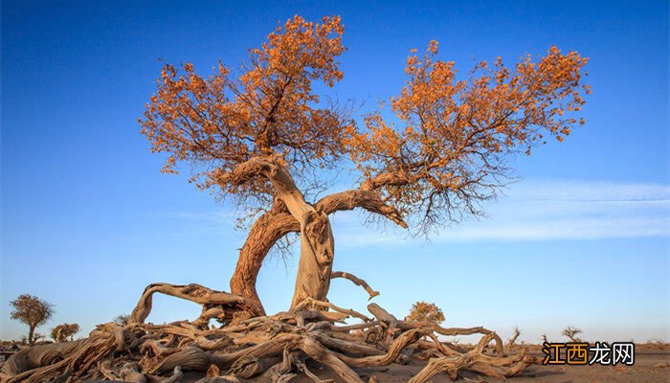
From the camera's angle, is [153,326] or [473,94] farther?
[473,94]

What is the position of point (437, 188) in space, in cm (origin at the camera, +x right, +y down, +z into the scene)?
(308, -10, 1602)

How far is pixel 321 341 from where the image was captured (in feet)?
24.4

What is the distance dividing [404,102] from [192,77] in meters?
6.34

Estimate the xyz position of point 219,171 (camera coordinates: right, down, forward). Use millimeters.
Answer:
(-3583, -610, 16609)

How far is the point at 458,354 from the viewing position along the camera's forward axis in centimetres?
757

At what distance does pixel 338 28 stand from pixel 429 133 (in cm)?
418

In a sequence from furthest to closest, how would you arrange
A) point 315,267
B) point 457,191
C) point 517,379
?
1. point 457,191
2. point 315,267
3. point 517,379

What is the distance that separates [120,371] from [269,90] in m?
10.3

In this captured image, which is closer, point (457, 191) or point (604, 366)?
point (604, 366)

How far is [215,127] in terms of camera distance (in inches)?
629

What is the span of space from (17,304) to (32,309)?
68cm

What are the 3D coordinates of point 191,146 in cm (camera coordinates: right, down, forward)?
(-440, -140, 1642)

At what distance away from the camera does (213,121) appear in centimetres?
1602

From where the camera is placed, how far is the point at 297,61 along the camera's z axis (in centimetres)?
1564

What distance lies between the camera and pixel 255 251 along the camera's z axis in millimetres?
15328

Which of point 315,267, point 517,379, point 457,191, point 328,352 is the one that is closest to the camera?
point 328,352

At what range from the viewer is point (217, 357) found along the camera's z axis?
7316mm

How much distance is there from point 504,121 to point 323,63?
554 cm

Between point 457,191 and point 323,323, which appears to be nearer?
point 323,323

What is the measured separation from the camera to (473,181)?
1588 cm

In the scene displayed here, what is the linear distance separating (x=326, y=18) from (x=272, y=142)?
4.04 metres

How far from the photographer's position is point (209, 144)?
1639 centimetres
